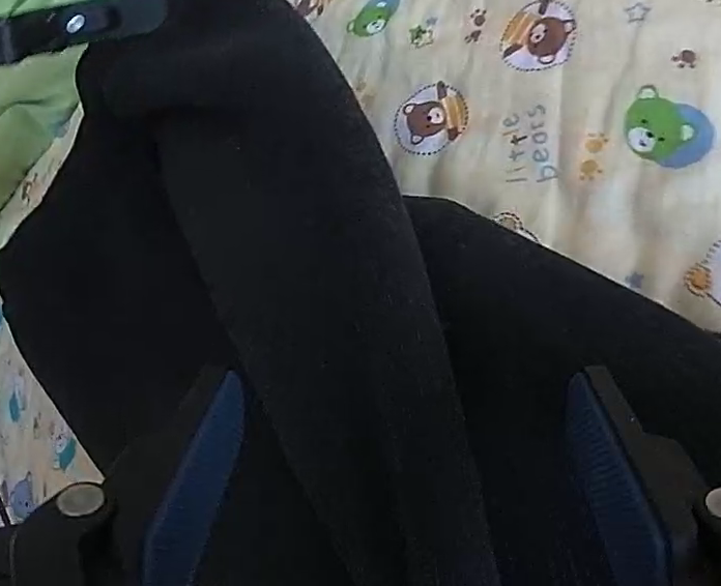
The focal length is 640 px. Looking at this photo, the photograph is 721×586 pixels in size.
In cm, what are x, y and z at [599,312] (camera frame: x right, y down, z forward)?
(5.6, 0.5, 14.4)

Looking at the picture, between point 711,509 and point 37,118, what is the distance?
51.7cm

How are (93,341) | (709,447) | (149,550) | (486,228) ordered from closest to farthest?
(149,550) → (709,447) → (486,228) → (93,341)

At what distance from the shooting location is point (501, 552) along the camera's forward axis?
145mm

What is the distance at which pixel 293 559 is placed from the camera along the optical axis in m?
0.18

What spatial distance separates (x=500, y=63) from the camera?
0.718ft

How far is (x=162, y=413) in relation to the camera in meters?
0.25

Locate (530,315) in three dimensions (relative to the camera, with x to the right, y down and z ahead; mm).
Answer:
(42, 6, 156)

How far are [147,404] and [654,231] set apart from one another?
0.20m

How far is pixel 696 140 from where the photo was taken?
0.16 meters

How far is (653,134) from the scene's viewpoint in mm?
171

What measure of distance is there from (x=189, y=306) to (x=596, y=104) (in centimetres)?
17.0

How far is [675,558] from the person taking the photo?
0.223 ft

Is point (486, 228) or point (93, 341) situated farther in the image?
point (93, 341)

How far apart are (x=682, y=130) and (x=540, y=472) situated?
105 mm

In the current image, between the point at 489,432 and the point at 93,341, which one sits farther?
the point at 93,341

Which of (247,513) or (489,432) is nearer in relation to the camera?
(489,432)

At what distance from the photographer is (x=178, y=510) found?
0.275 feet

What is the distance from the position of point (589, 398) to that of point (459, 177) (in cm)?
12.8

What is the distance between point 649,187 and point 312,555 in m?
0.14

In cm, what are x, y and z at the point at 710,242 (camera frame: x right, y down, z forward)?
(9.2, -1.1, 15.1)

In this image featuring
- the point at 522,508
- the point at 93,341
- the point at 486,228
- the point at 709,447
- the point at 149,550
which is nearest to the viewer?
the point at 149,550

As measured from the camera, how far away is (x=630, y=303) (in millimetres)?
140
